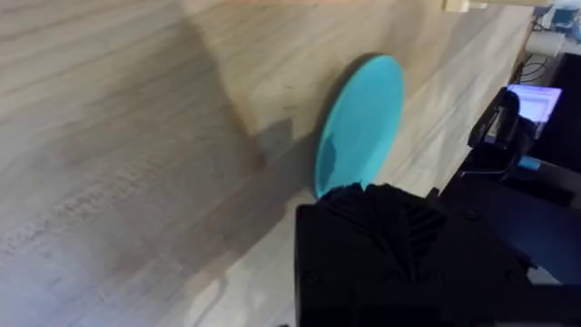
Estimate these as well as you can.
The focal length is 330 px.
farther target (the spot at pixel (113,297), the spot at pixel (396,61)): the spot at pixel (396,61)
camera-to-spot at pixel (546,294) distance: 0.108 meters
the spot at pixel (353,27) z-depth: 0.192 meters
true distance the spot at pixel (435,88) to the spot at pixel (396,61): 0.146 meters
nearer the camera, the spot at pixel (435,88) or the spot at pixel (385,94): the spot at pixel (385,94)
